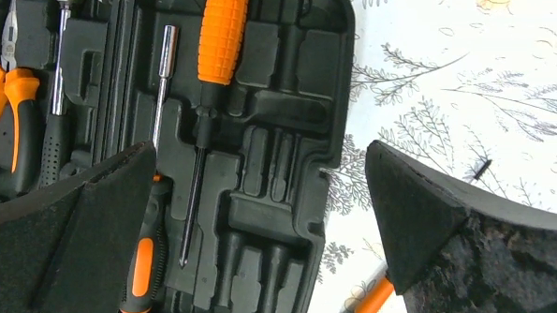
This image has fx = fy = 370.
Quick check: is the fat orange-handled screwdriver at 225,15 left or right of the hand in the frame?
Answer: left
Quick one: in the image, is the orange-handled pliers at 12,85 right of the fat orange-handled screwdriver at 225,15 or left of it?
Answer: left
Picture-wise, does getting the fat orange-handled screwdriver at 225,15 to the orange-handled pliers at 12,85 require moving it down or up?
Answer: down
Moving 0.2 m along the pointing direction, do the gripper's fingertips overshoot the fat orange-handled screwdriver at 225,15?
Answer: yes
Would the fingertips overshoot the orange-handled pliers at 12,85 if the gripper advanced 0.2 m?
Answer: yes
